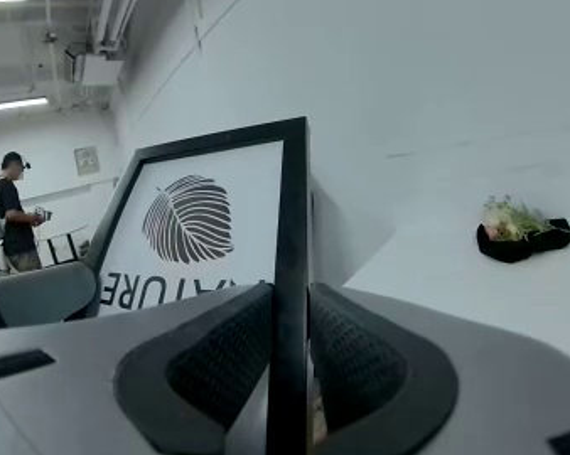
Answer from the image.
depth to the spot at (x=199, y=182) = 15.3 cm.
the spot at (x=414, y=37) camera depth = 66.3 cm.
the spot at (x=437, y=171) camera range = 82.0 cm.
